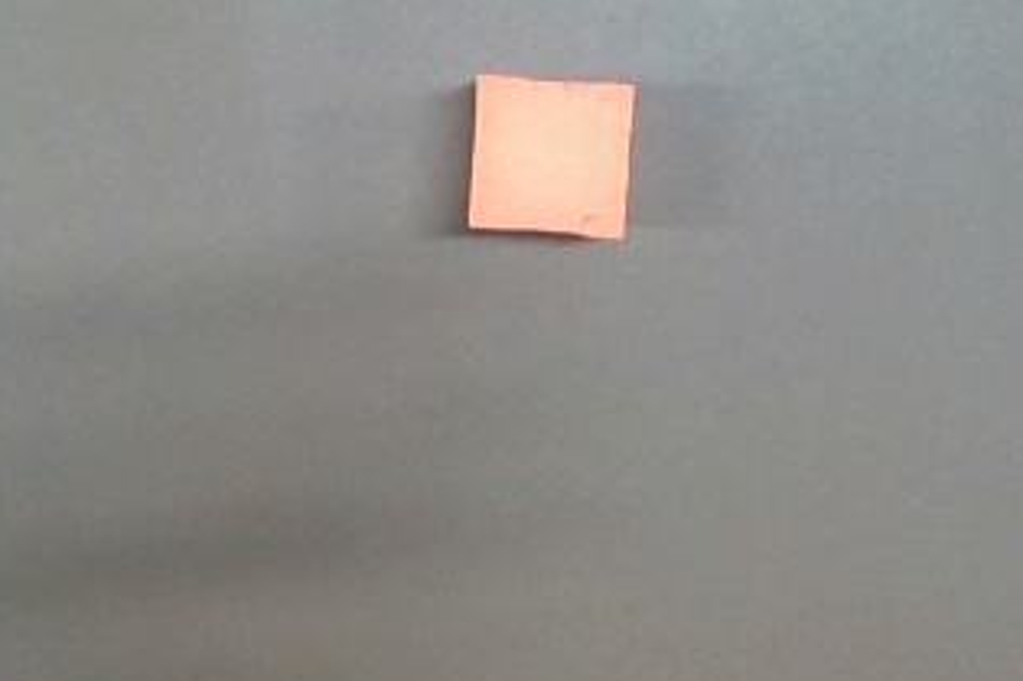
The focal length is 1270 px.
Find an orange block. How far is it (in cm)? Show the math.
Pixel: (555, 135)
Opposite edges: (472, 152), (625, 161)
Size in the image = √((625 - 472)² + (161 - 152)²) = 153 px
True size ≈ 6.6 cm
Distance = focal length × true size / size in the image = 1270 × 6.6 / 153 = 54.8 cm
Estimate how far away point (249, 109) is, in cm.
55.1
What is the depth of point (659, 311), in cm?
57.6
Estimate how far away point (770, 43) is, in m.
0.537
